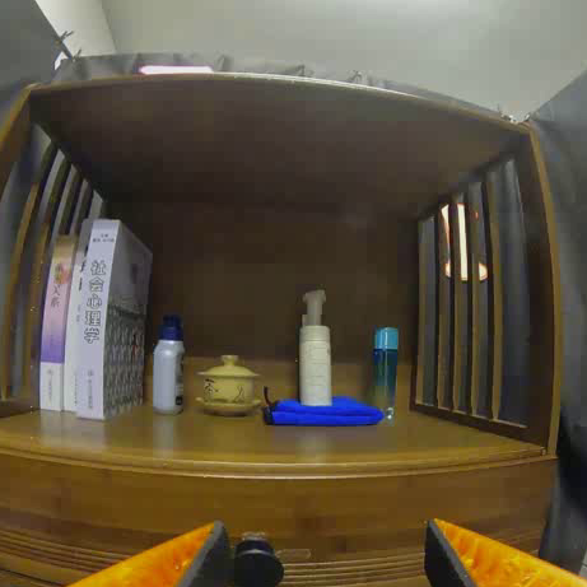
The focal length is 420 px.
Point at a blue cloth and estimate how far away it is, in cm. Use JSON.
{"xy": [346, 413], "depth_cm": 47.7}
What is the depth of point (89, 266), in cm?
39.2
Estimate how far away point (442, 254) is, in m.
0.576
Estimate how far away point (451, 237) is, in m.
0.543
